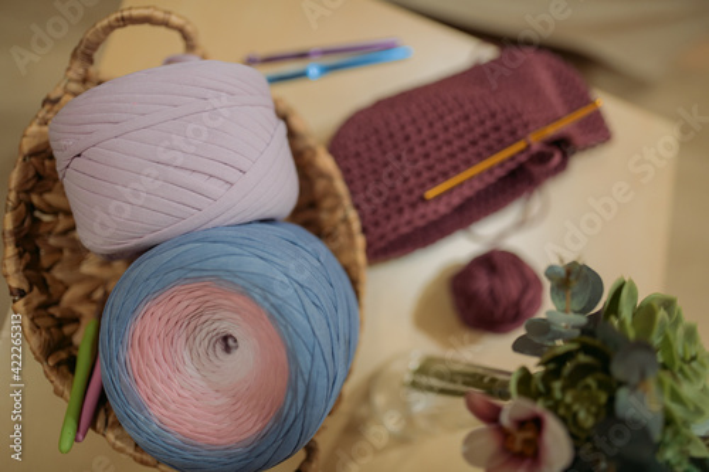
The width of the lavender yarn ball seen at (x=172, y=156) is 0.15 metres.
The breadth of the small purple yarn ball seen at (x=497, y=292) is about 0.07 metres.
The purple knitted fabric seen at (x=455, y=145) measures 0.12 metres across.
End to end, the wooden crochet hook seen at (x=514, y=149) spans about 0.17 metres.
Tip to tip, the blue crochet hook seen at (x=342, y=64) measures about 0.13 metres.
